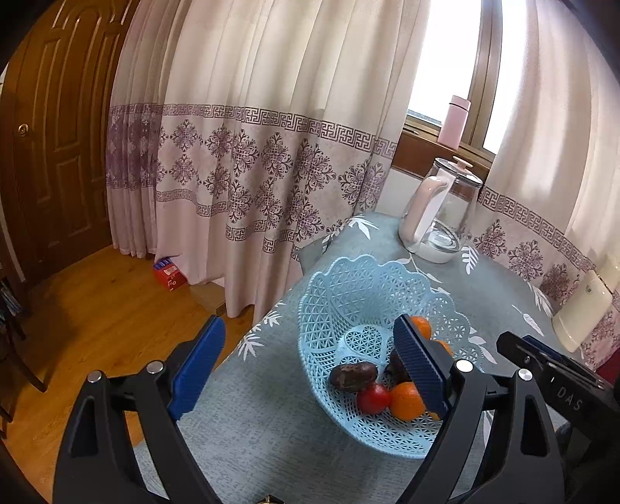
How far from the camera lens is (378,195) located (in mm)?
653

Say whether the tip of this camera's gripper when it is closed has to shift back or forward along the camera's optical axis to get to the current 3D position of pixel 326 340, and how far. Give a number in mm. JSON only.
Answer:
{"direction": "forward", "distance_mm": 88}

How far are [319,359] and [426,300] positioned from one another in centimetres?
15.8

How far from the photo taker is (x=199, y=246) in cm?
101.1

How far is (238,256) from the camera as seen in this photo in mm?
851

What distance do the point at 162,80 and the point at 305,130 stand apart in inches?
33.00

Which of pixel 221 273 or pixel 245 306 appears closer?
pixel 245 306

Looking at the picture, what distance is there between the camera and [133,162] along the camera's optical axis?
0.902 m

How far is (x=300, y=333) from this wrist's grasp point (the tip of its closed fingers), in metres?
0.049

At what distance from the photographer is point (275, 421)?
0.510ft

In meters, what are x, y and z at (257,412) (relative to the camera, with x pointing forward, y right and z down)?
(0.159, -0.040, 0.128)

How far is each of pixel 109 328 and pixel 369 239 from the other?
1199 mm

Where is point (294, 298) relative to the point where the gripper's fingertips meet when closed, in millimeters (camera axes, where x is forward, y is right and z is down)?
(150, -16, 18)

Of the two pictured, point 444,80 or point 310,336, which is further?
point 444,80

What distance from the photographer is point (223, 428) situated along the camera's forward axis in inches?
5.49

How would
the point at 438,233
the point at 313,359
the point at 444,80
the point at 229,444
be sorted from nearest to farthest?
1. the point at 229,444
2. the point at 313,359
3. the point at 438,233
4. the point at 444,80

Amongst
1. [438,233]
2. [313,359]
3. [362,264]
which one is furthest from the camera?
[438,233]

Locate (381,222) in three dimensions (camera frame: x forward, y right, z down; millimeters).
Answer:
(510, 163, -71)

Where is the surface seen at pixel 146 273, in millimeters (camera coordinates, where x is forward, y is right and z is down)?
(1149, -934, 114)

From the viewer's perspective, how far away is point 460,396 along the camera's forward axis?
0.053 meters

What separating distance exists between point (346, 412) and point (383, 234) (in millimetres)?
364

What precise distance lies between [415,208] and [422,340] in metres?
0.331

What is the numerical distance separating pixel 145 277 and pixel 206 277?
17.07 inches

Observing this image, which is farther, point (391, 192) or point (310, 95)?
point (391, 192)

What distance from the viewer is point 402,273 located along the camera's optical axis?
0.903 ft

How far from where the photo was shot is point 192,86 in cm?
71.0

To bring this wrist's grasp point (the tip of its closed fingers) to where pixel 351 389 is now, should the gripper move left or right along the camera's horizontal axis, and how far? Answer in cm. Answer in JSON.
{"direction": "right", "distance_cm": 3.5}
